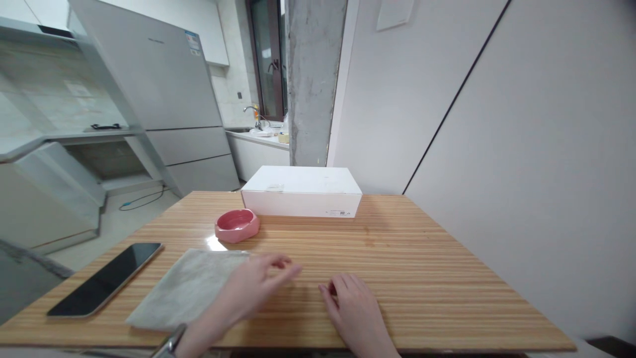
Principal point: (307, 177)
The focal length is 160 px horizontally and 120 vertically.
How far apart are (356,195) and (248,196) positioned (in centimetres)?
31.0

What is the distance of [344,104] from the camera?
637 millimetres

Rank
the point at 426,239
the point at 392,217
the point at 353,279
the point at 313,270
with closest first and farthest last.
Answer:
the point at 353,279 → the point at 313,270 → the point at 426,239 → the point at 392,217

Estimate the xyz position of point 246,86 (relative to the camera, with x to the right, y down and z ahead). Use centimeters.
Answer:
(-72.8, -143.0, 184.4)

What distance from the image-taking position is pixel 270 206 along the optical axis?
1.535 ft

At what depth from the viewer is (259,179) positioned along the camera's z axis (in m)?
0.507

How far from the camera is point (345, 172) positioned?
57.4 cm

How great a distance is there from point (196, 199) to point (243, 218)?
0.823 ft

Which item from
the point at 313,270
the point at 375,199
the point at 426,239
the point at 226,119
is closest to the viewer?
the point at 313,270

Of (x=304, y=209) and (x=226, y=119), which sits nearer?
(x=304, y=209)

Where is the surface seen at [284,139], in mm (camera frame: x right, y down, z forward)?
(-166, -349, 1102)

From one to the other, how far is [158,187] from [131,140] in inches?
34.56

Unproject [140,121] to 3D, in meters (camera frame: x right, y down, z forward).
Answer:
(-1.118, -0.491, 1.037)

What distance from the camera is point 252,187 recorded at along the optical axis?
0.454 metres

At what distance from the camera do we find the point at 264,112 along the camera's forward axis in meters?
2.037

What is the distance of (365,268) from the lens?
0.338 metres

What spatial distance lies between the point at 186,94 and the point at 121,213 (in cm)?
175.7

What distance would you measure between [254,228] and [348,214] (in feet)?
0.916

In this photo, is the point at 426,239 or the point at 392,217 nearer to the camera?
the point at 426,239

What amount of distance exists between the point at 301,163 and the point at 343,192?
49.2 centimetres

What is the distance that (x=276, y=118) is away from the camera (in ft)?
6.531

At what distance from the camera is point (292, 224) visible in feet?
1.500
